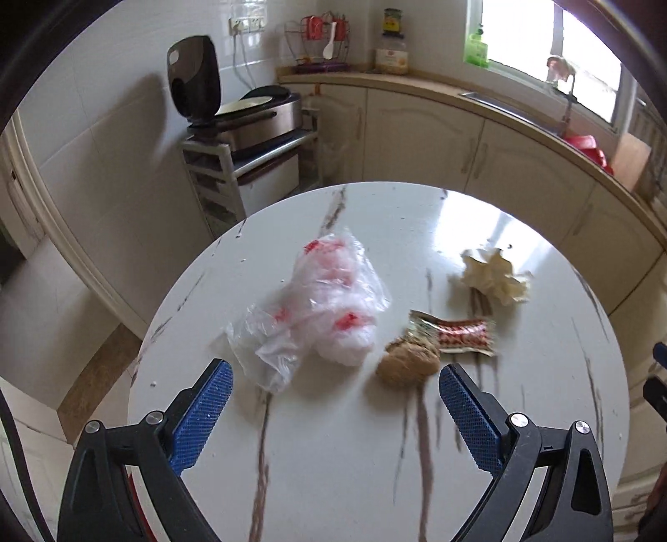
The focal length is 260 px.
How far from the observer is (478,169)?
65.1cm

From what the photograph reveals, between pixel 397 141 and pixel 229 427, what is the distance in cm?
87.8

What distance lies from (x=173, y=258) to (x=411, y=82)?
105.5 cm

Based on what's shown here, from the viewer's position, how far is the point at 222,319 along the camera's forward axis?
190 millimetres

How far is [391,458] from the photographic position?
0.131m

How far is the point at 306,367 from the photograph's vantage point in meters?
0.168

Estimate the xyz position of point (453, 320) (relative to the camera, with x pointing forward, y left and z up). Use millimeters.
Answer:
(190, -94, -24)

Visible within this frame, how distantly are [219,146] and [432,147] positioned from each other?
617mm

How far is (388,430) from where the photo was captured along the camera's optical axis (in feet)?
0.467

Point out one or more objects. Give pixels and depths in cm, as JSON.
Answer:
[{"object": "round white marble table", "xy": [334, 459], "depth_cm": 13.2}, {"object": "open-lidded appliance", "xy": [250, 121], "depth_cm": 56.5}, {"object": "red checked wrapper", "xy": [459, 336], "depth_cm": 17.4}, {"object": "brown crumpled ball", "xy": [409, 363], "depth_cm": 14.7}, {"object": "cream crumpled paper", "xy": [496, 275], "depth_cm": 18.3}]

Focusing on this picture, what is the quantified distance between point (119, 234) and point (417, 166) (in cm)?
99.1

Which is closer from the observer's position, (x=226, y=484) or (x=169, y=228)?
(x=226, y=484)

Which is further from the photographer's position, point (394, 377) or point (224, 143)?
point (224, 143)

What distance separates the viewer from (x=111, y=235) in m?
0.572

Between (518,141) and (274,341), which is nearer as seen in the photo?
(274,341)

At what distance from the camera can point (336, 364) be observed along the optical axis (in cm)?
17.0

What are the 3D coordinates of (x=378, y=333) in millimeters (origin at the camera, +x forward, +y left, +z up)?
(184, -32, -31)

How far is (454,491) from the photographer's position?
113 millimetres
